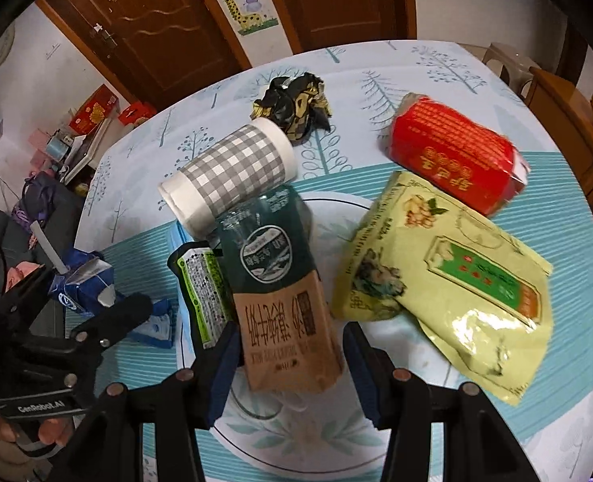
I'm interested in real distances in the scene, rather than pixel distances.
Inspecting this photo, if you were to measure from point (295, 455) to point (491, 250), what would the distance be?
0.18m

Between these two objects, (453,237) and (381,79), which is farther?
(381,79)

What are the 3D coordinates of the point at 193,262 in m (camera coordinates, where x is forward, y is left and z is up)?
(0.132, 0.059, -0.012)

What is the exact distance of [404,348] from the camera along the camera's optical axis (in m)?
0.13

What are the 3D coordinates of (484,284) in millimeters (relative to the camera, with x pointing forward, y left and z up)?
(97, -96, -20)

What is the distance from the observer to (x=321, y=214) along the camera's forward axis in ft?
0.57

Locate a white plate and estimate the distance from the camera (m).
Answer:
[316,441], 0.117 m

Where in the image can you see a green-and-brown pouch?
[279,292]

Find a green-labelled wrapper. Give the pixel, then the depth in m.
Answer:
(203, 292), 0.125 m

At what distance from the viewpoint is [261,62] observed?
1360mm

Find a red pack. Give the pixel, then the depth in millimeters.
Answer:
(456, 155), 126 millimeters

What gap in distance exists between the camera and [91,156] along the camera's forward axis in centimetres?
107.0

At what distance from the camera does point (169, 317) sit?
17.1 cm

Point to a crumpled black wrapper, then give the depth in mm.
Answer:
(295,98), 165 mm

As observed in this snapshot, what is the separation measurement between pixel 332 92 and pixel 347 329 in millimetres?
235

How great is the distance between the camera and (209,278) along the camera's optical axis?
0.424 ft

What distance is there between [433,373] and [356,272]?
80 mm

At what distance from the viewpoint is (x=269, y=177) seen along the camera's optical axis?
0.498 feet

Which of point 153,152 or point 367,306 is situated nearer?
point 367,306

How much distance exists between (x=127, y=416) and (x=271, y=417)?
109 mm

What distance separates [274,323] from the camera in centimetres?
11.9

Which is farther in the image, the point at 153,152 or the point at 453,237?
the point at 153,152

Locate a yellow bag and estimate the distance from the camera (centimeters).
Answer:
(444, 280), 10.5 centimeters
